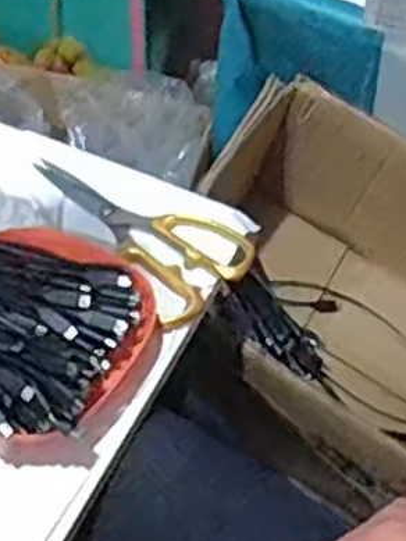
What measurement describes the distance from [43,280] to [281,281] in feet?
1.304

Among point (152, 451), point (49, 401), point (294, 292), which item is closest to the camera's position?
point (49, 401)

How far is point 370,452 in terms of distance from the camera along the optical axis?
28.12 inches

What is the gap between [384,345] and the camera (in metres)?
0.926

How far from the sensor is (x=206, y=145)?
3.170 feet

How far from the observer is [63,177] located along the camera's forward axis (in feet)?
2.211

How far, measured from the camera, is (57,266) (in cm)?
58.2

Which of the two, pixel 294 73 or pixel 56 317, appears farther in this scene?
pixel 294 73

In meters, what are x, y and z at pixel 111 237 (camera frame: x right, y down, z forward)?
(-0.063, -0.023, 0.636)

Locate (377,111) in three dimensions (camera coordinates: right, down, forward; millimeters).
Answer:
(162, -147, 837)

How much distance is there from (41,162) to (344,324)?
383 mm

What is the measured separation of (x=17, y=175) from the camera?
2.200 ft

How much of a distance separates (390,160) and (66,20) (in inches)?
15.17

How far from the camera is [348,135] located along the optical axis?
87.2 centimetres

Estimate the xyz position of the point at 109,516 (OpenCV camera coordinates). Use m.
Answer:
(-0.054, 0.143, 0.552)

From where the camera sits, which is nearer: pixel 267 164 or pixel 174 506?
pixel 174 506

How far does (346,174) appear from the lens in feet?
2.975

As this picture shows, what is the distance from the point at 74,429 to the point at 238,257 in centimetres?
17.2

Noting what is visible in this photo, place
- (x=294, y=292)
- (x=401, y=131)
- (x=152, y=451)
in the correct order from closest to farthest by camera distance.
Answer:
(x=152, y=451), (x=401, y=131), (x=294, y=292)

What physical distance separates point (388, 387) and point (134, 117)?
37.7 centimetres

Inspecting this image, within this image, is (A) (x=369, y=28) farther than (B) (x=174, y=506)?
Yes

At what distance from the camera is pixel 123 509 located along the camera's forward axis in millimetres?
552

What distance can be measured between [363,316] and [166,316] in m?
0.390
